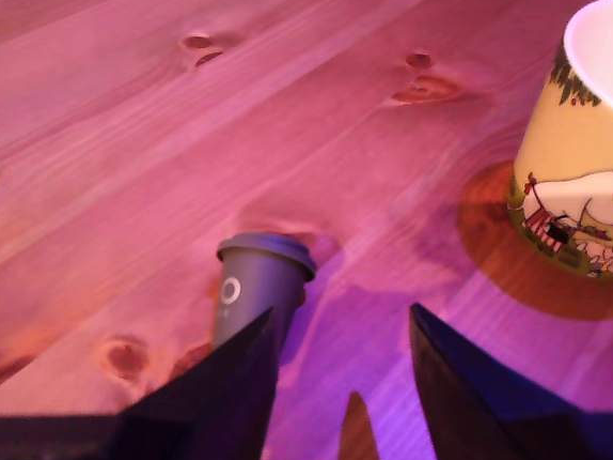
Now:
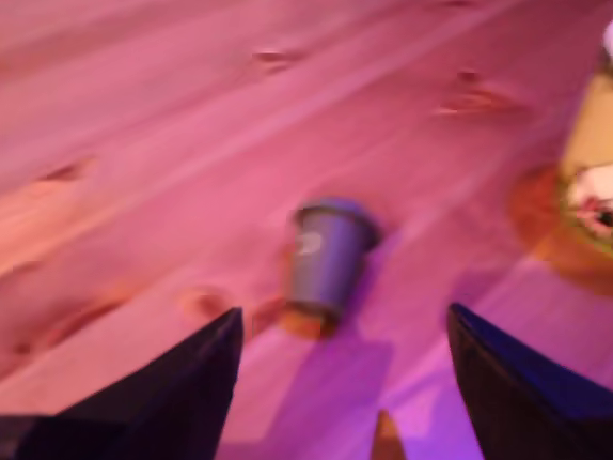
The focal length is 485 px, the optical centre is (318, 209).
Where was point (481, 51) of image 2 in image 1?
[434, 27]
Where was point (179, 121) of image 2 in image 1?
[97, 128]
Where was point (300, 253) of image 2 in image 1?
[221, 300]
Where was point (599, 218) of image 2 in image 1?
[550, 234]
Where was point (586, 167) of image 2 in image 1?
[538, 180]
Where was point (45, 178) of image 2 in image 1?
out of view
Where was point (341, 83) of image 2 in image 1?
[280, 73]
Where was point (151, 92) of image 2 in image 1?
[64, 92]
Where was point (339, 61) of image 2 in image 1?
[278, 45]
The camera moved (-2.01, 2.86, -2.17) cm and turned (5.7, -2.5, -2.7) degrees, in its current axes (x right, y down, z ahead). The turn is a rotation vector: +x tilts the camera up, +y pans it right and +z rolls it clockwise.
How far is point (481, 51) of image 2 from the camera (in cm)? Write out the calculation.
Same point in image 1: (434, 27)
Lens distortion: small
With the camera's turn undone = (434, 27) rotated by (-5.7, 2.5, 2.7) degrees = (460, 84)
Shift in y = 84 - 51 = 33 px
Pixels from centre = 84 - 209 = -125 px
Depth = (focal length * move down - pixels from centre * move ahead) / shift = (485 * 2.86 - (-125) * (-2.17)) / 33 = (1387.1 - 271.25) / 33 = 1115.85 / 33 = 33.8 cm
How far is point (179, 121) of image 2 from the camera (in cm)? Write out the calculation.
Same point in image 1: (97, 128)
Lens distortion: small
With the camera's turn undone = (97, 128) rotated by (-5.7, 2.5, 2.7) degrees = (127, 168)
Shift in x = 127 - 179 = -52 px
Pixels from centre = 127 - 318 = -191 px
Depth = (focal length * move right - pixels from centre * move ahead) / shift = (485 * (-2.01) - (-191) * (-2.17)) / (-52) = (-974.85 - 414.47) / (-52) = -1389.32 / (-52) = 26.7 cm
